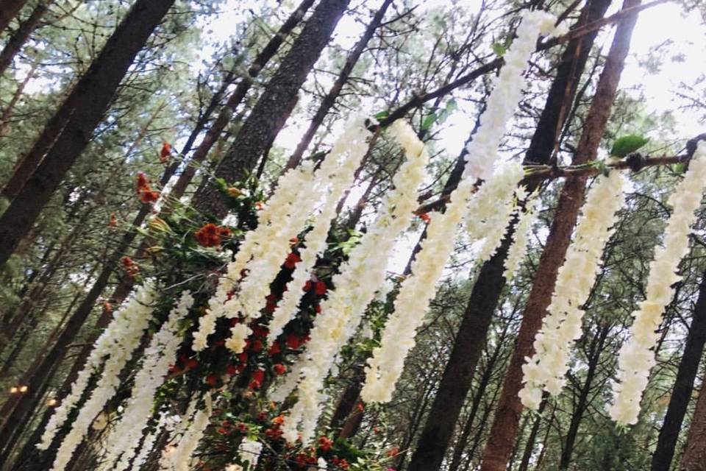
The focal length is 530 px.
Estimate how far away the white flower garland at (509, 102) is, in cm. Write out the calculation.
Opposite edges: (545, 11), (468, 178)
Actual span ≈ 35.3 cm
Span in the image = √((545 - 468)² + (178 - 11)²) = 184 px
Depth = focal length × actual span / span in the image = 530 × 35.3 / 184 = 101.7 cm
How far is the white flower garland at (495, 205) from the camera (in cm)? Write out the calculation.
Opposite edges: (512, 162), (478, 257)
Actual span ≈ 24.3 cm
Span in the image = √((512 - 478)² + (257 - 162)²) = 101 px
Depth = focal length × actual span / span in the image = 530 × 24.3 / 101 = 127.5 cm
